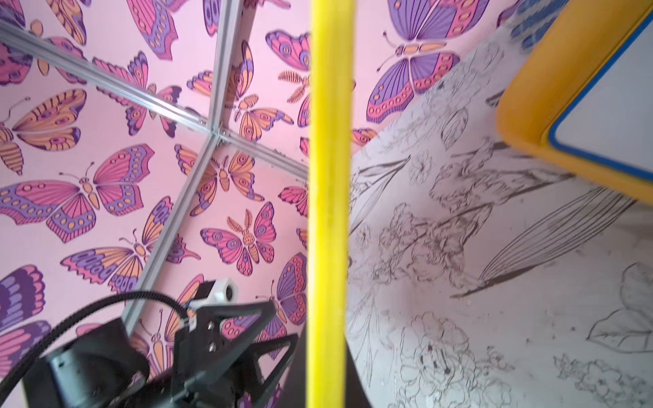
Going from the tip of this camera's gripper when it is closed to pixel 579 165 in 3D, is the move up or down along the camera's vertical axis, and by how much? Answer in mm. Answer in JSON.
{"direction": "up", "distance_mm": 74}

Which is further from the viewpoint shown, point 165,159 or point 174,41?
point 165,159

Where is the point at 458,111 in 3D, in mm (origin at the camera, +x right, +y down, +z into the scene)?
(228, -137, 378)

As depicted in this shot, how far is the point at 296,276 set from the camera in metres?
0.691

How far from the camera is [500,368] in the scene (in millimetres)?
225

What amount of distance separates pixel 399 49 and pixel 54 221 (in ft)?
2.578

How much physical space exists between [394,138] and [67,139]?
2.523 ft

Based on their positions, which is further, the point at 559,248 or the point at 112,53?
the point at 112,53

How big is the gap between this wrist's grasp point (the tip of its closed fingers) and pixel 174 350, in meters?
0.208

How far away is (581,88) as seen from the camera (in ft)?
0.728

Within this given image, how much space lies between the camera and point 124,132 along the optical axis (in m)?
0.604

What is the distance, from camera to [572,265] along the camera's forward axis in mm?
204

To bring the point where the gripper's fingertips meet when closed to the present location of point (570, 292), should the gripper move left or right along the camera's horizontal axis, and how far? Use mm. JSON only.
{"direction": "right", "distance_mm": 218}

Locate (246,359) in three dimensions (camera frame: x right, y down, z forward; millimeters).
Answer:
(-91, 183, 281)

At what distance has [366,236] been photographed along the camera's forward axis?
491 mm

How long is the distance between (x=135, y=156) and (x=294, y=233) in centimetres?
46.7

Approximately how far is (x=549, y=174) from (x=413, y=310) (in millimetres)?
225

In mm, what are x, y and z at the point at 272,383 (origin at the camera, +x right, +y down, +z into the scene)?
(-55, 193, 259)

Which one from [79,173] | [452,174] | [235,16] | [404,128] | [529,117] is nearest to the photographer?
[529,117]

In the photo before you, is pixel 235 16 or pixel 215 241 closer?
pixel 235 16

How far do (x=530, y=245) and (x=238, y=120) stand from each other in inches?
26.80

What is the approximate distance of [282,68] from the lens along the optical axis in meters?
0.511

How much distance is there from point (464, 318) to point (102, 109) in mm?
879

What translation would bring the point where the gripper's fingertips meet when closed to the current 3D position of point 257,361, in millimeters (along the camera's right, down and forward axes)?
(-79, 136, 189)

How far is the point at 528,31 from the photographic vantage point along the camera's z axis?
31.0 centimetres

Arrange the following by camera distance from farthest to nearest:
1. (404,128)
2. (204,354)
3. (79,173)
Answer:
1. (79,173)
2. (404,128)
3. (204,354)

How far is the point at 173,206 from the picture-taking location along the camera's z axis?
57.5cm
